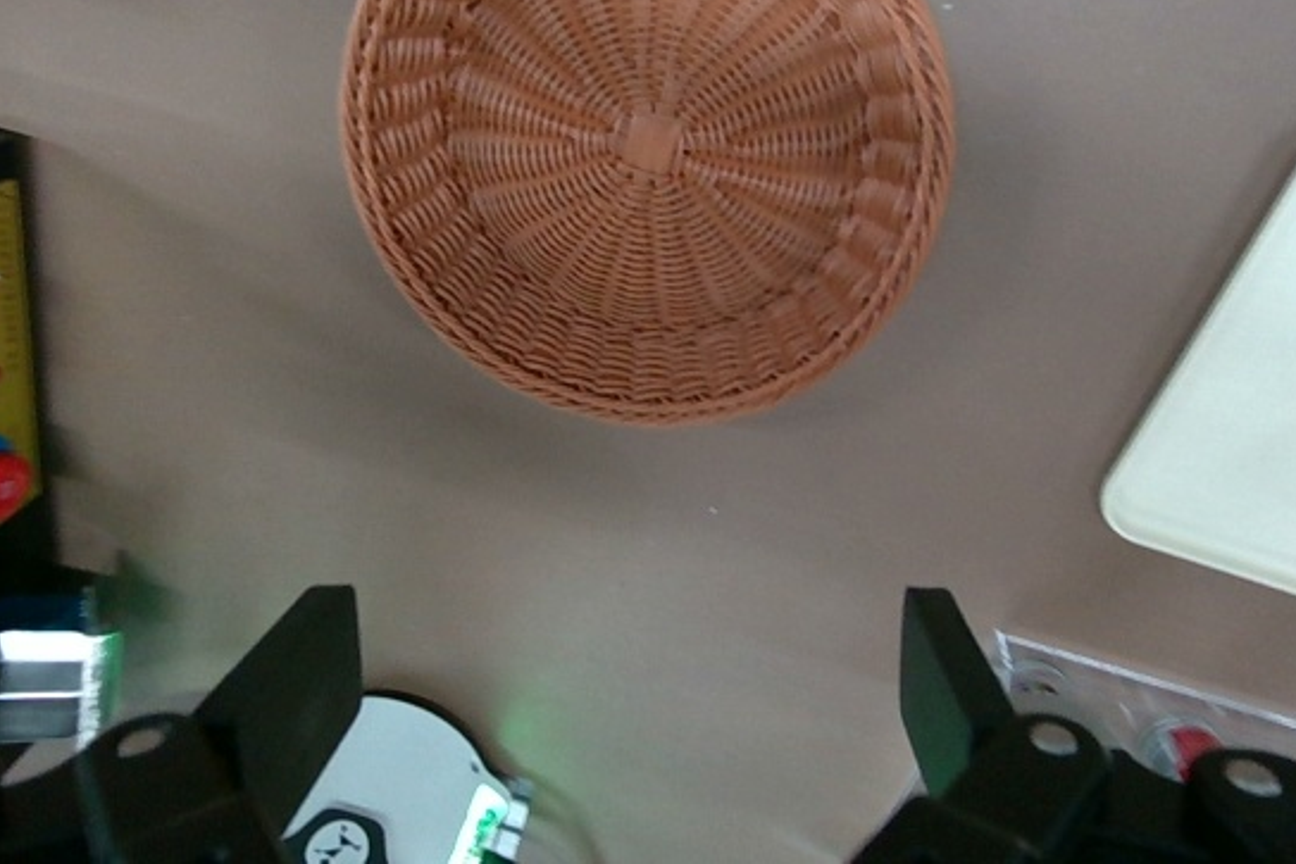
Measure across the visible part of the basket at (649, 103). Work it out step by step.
Physical size ≈ 29.0 cm
Edge pixels: (341, 119), (951, 119)
Apparent size = 951 − 341 = 610 px
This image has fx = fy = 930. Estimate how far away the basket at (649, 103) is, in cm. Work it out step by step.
Depth = focal length × physical size ÷ apparent size = 930 × 29.0 ÷ 610 = 44.2 cm
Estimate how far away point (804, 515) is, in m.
0.58
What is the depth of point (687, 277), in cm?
50.4
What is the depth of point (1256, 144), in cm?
46.1
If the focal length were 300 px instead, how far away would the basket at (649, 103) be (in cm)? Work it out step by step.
Depth = focal length × physical size ÷ apparent size = 300 × 29.0 ÷ 610 = 14.3 cm
